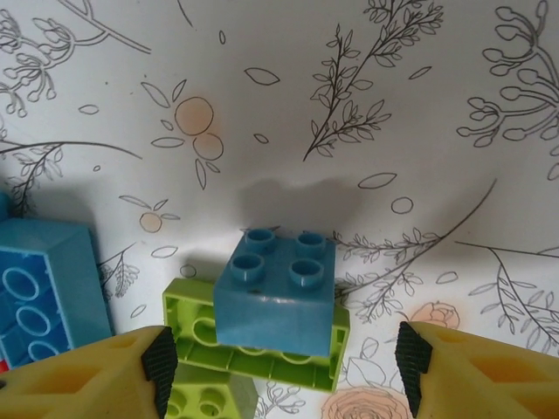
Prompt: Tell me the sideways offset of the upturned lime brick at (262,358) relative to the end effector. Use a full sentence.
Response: I need to move sideways to line up with the upturned lime brick at (262,358), and the move is 0.008 m left.

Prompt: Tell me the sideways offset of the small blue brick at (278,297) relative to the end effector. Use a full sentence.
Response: I need to move sideways to line up with the small blue brick at (278,297), and the move is 0.002 m left.

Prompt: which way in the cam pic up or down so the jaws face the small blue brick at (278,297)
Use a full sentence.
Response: The gripper, to aim squarely at the small blue brick at (278,297), must move in the image up.

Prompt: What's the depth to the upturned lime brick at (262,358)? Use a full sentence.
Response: The upturned lime brick at (262,358) sits 0.128 m from the camera.

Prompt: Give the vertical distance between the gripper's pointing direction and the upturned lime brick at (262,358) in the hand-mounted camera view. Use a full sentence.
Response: The vertical component of the upturned lime brick at (262,358)'s offset from the gripper axis, in the wrist image, is 0.034 m down.

